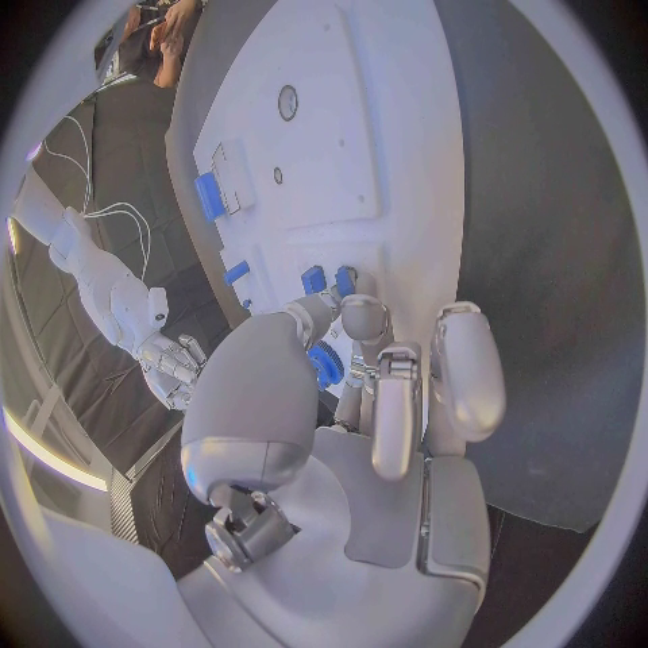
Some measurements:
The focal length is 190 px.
please estimate depth for the point at column 407, row 299

12.6 centimetres

closer one? the point at column 400, row 186 / the point at column 398, row 262

the point at column 400, row 186

What is the Euclidean distance between the point at column 423, row 280 and the point at column 400, row 186?

5.1 centimetres

Which is farther away in this picture, the point at column 353, row 151 or the point at column 188, row 272?

the point at column 188, row 272

Range to the point at column 390, row 186?

9.5 centimetres

